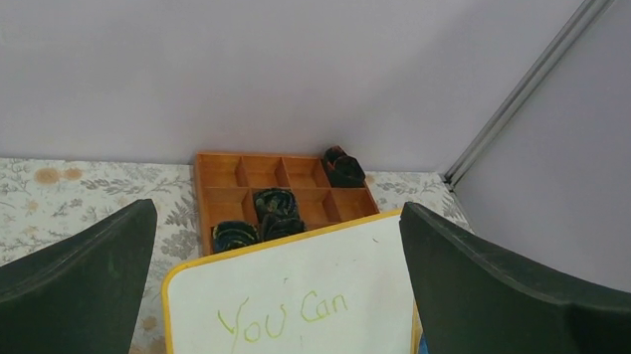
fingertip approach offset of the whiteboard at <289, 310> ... 9.9 cm.
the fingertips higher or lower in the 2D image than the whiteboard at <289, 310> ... Higher.
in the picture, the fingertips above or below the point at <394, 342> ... Above.
